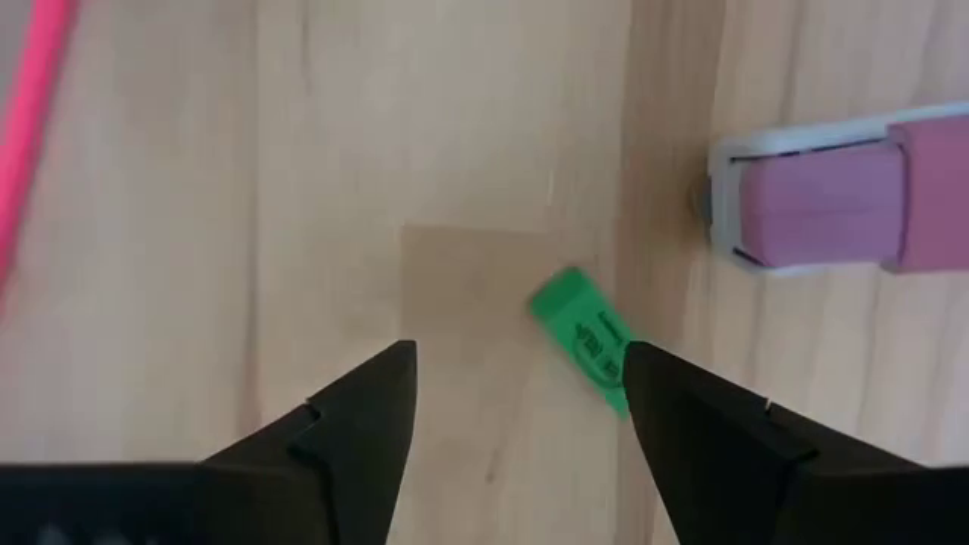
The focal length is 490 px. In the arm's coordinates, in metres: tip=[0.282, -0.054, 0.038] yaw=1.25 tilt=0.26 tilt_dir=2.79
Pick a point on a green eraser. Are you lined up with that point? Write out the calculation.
Green eraser: at (583, 336)
Going straight down, the gripper lands at: (512, 318)
Gap right in the image ≈ 0.023 m
Gap up in the image ≈ -0.006 m
Image right, in the arm's axes = (cos(yaw), sin(yaw)) = (cos(1.25), sin(1.25)) = (0.315, 0.949)
Image up, in the arm's axes = (-sin(yaw), cos(yaw)) = (-0.949, 0.315)
Move = gap right * image right + gap up * image up = 0.023 * (0.315, 0.949) + (-0.006) * (-0.949, 0.315) = (0.013, 0.020) m
New position = tip + move = (0.282, -0.054) + (0.013, 0.020) = (0.295, -0.034) m
Distance to move = sqrt(0.013^2 + 0.020^2) = 0.024 m
Lined up (within 0.02 m)? 0.024 >= 0.02, so no
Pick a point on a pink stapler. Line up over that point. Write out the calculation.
Pink stapler: at (848, 191)
Going straight down, the gripper lands at: (512, 318)
Gap right in the image ≈ 0.071 m
Gap up in the image ≈ 0.037 m
Image right, in the arm's axes = (cos(yaw), sin(yaw)) = (cos(1.25), sin(1.25)) = (0.315, 0.949)
Image up, in the arm's axes = (-sin(yaw), cos(yaw)) = (-0.949, 0.315)
Move = gap right * image right + gap up * image up = 0.071 * (0.315, 0.949) + 0.037 * (-0.949, 0.315) = (-0.013, 0.079) m
New position = tip + move = (0.282, -0.054) + (-0.013, 0.079) = (0.269, 0.025) m
Distance to move = sqrt((-0.013)^2 + 0.079^2) = 0.080 m
Lined up before moving (within 0.02 m)? 0.080 >= 0.02, so no
